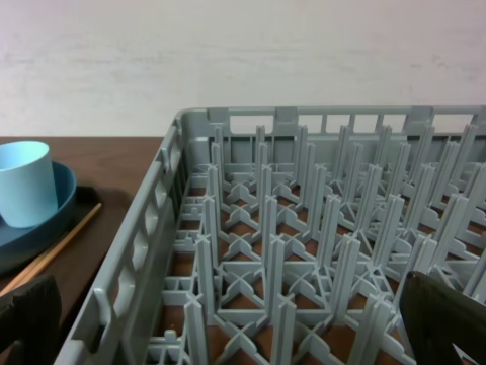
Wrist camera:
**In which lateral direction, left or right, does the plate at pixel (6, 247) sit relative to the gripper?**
Left

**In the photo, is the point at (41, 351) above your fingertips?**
No

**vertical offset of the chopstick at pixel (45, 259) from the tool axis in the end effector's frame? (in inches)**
5.4 inches down

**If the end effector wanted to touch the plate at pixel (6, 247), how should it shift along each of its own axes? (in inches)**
8.0 inches to the left, 4.1 inches down, 6.6 inches forward

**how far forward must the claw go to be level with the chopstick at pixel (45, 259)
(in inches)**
7.7 inches

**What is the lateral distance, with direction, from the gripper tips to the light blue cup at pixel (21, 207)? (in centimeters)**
23.5 centimeters to the left

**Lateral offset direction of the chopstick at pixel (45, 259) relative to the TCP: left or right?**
Left

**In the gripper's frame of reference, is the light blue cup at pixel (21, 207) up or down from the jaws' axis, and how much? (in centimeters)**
10.4 centimeters down

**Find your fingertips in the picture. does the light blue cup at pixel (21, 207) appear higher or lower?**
Higher

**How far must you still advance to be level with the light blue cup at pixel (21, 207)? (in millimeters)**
241 millimeters

